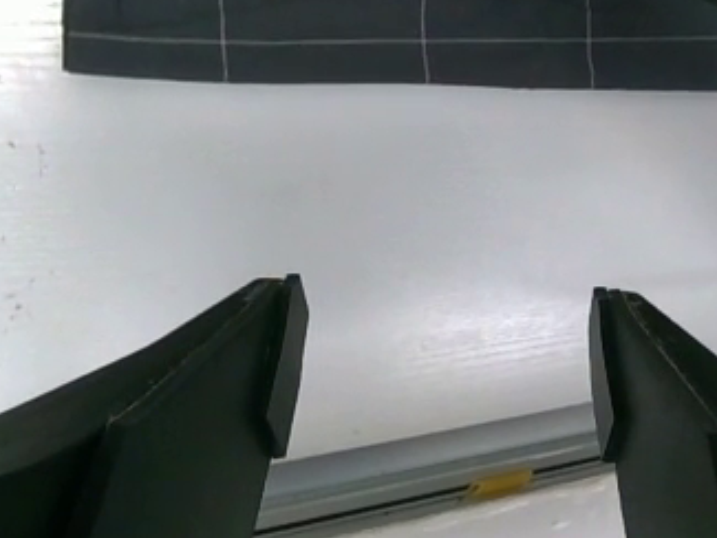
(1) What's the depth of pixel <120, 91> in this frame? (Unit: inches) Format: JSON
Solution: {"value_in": 15.9}
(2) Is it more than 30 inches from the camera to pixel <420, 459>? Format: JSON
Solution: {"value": false}
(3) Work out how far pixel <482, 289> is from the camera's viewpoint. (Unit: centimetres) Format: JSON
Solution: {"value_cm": 47.9}
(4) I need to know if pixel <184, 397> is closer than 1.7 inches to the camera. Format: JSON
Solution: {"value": false}
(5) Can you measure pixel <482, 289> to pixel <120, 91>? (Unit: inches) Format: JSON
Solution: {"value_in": 8.3}
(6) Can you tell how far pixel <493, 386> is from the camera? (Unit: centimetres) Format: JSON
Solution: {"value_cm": 49.5}
